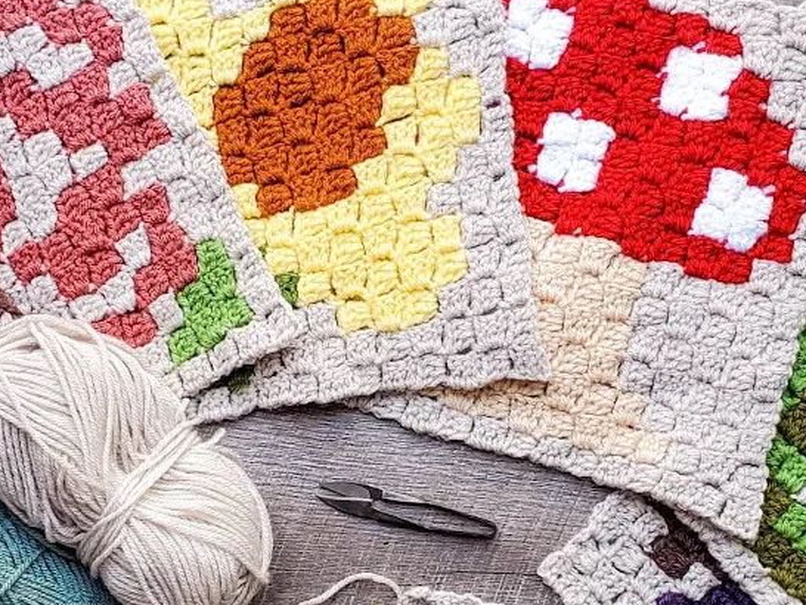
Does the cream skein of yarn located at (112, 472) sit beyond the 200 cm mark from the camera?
no
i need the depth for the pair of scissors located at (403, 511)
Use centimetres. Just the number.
107.9
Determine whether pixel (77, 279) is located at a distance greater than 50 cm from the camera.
yes
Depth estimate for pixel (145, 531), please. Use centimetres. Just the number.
99.2
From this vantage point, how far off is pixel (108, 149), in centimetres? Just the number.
107.0
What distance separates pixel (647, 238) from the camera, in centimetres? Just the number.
107.0
